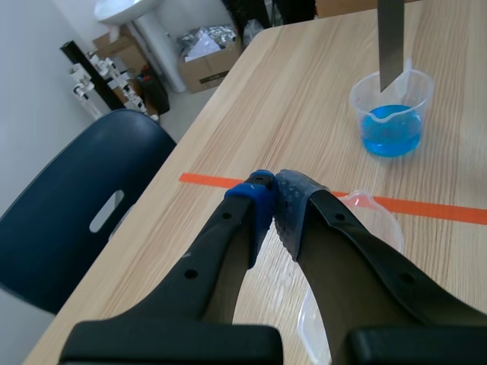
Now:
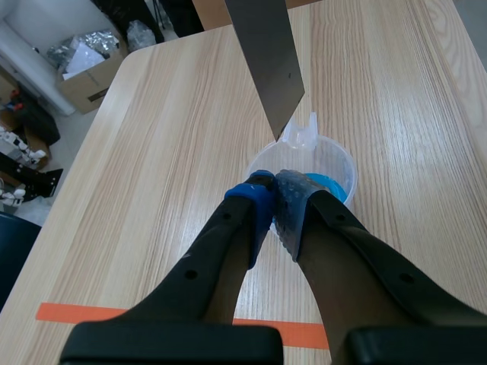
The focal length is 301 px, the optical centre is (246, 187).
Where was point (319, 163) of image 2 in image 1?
[404, 92]
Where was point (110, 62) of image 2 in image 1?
[225, 52]
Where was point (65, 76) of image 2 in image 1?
[186, 59]
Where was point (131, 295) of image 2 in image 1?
[247, 173]
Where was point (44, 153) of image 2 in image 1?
[157, 118]
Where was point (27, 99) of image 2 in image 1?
[153, 74]
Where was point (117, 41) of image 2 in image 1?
[234, 35]
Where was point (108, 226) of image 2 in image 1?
[234, 134]
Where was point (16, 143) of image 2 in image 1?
[139, 105]
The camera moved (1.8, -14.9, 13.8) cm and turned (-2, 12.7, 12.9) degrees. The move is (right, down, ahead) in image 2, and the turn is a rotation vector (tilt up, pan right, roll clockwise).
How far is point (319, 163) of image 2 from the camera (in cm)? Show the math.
In image 1: (404, 92)
Lens distortion: small
With the camera's turn undone = (404, 92) rotated by (2, -12.7, -12.9) degrees = (305, 64)
Shift in y = 64 - 163 = -99 px
Pixels from centre = 64 - 187 = -123 px
Depth = (focal length · move down - pixels from centre · move ahead) / shift = (301 · (-14.9) - (-123) · 13.8) / (-99) = (-4484.9 - (-1697.4)) / (-99) = -2787.5 / (-99) = 28.2 cm
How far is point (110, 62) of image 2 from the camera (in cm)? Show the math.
In image 1: (225, 52)
Lens distortion: small
With the camera's turn undone = (225, 52) rotated by (2, -12.7, -12.9) degrees = (122, 48)
Shift in y = 48 - 62 = -14 px
Pixels from centre = 48 - 187 = -139 px
Depth = (focal length · move down - pixels from centre · move ahead) / shift = (301 · (-14.9) - (-139) · 13.8) / (-14) = (-4484.9 - (-1918.2)) / (-14) = -2566.7 / (-14) = 183.3 cm
